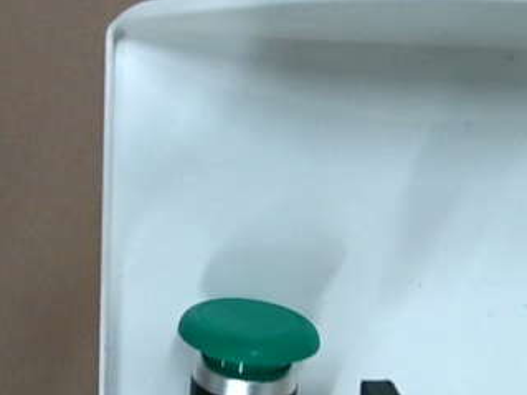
Input: The green button length?
Options: 8.9 cm | 13.7 cm | 5.7 cm | 3.7 cm
Output: 3.7 cm
Input: What depth does the camera see the green button at?
Options: 16.4 cm | 28.4 cm
Output: 16.4 cm
